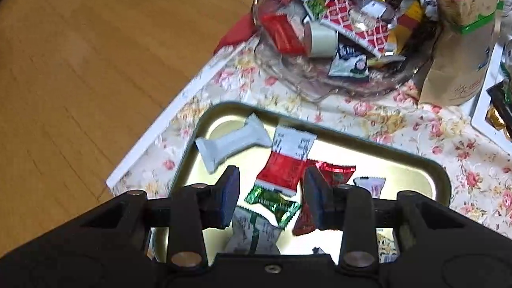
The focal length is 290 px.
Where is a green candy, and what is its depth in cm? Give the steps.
Location: (278, 205)
Opposite edges: (252, 187), (292, 217)
Span in the image = sqrt((292 - 252)**2 + (217 - 187)**2) = 50 px
Real span ~ 5.3 cm
Depth = focal length * real span / span in the image = 290 * 5.3 / 50 = 30.7 cm
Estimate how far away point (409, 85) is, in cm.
35.4
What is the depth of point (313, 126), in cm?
32.1
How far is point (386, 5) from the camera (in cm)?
38.3
